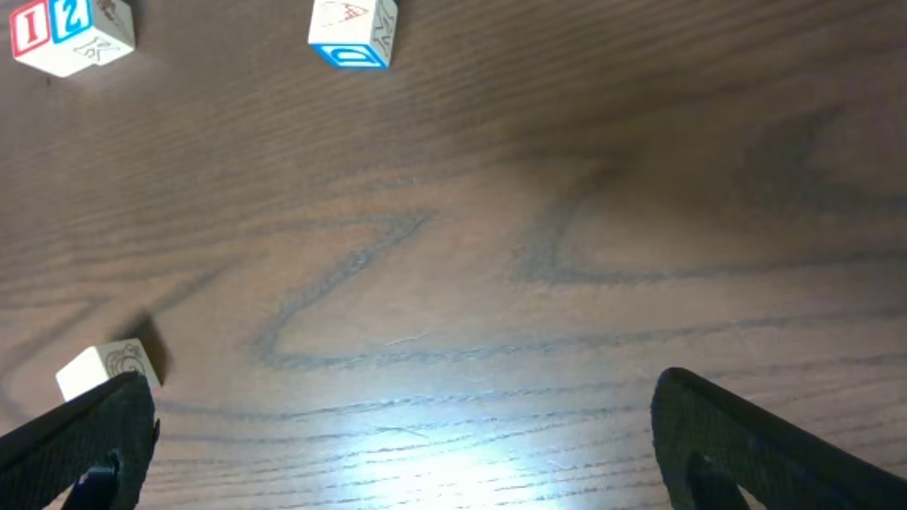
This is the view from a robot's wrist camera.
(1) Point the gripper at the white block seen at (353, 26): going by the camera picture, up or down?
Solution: Up.
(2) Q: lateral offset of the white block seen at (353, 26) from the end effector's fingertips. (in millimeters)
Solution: Left 19mm.
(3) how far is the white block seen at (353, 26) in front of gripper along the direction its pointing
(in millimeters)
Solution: Approx. 167mm.
